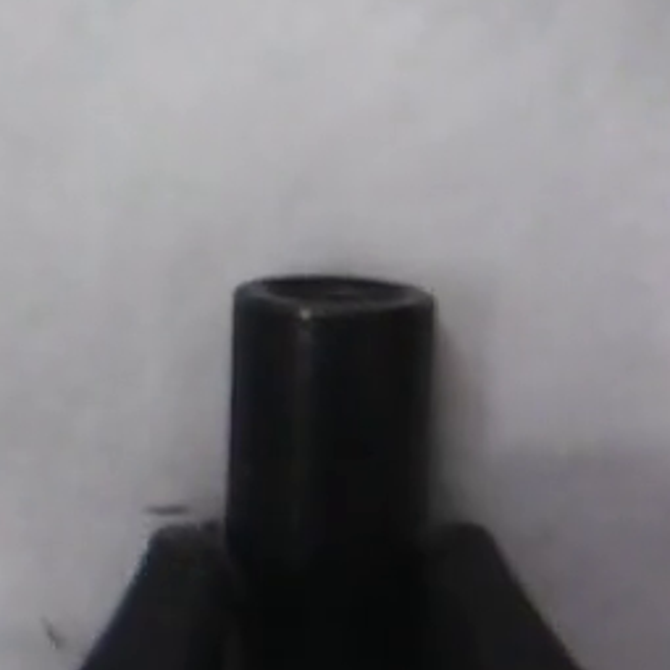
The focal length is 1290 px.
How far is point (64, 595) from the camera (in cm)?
12.8
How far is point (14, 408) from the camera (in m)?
0.125
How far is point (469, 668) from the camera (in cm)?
9.3
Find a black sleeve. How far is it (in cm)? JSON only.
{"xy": [332, 440], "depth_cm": 10.8}
